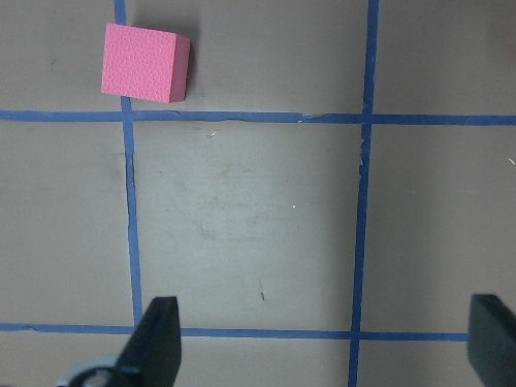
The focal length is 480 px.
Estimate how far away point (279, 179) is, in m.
0.50
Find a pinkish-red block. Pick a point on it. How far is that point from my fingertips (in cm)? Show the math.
Where the fingertips would meet: at (323, 302), depth: about 15.9 cm
Pinkish-red block: at (143, 67), depth: about 41.6 cm
Ahead = object depth - fingertip depth = 41.6 - 15.9 = 25.7 cm
Right of the fingertips: about -13.7 cm
Down from the fingertips: about -14.0 cm
Total distance = sqrt(ahead^2 + right^2 + down^2) = sqrt(25.7^2 + (-13.7)^2 + (-14.0)^2) = 32.3 cm
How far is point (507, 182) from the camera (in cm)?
49.7
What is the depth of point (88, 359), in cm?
55.2
